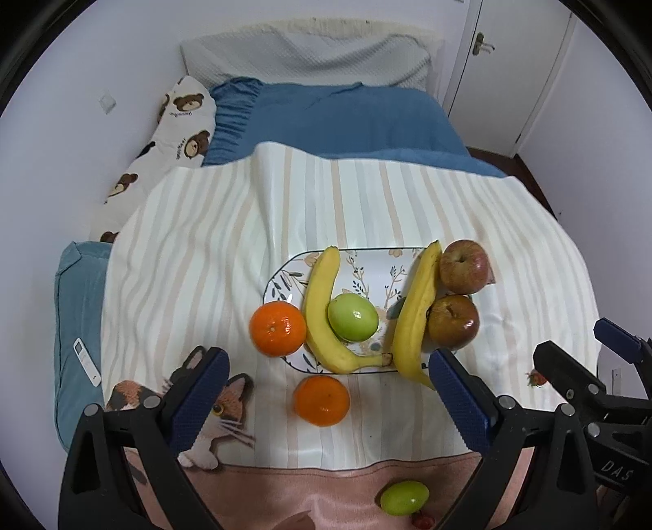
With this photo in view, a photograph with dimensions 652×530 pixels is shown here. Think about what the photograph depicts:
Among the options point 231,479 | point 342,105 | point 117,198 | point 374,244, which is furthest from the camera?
point 342,105

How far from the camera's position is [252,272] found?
0.336 m

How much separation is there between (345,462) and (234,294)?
26.3 centimetres

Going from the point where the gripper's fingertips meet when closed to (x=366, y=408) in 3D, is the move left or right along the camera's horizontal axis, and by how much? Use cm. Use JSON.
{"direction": "right", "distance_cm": 5.1}

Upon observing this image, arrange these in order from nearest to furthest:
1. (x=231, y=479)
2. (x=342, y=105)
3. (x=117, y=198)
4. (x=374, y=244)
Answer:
(x=231, y=479)
(x=374, y=244)
(x=117, y=198)
(x=342, y=105)

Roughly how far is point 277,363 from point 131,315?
0.896 feet

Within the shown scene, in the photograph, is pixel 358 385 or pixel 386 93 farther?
pixel 386 93

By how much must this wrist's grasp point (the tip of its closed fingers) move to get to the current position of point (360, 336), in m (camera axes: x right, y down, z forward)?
(0.039, 0.031, 0.142)

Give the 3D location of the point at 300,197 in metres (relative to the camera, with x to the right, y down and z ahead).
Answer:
(-0.039, -0.123, 0.366)

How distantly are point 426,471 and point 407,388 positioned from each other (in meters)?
0.133

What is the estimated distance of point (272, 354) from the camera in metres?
0.273

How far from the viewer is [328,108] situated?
1.018 meters

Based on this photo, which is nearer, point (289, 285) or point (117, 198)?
point (289, 285)

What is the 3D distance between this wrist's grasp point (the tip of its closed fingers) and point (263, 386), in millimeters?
188

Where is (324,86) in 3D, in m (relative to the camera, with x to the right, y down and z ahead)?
(-0.004, -1.118, 1.138)

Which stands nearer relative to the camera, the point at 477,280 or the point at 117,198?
the point at 477,280

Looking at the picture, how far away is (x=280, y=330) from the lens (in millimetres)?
267

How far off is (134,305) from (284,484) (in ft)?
1.172

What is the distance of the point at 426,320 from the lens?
27.1 centimetres

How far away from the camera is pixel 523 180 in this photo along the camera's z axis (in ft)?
5.283

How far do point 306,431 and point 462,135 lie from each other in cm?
226.1

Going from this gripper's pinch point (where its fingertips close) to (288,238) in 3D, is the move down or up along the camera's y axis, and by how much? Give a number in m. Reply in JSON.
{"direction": "up", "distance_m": 0.091}

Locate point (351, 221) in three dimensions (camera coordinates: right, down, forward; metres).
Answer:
(0.039, -0.084, 0.361)

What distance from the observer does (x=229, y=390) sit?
0.861ft

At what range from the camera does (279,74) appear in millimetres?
1109

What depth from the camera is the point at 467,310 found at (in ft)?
0.796

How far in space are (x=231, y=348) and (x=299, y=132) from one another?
0.963 metres
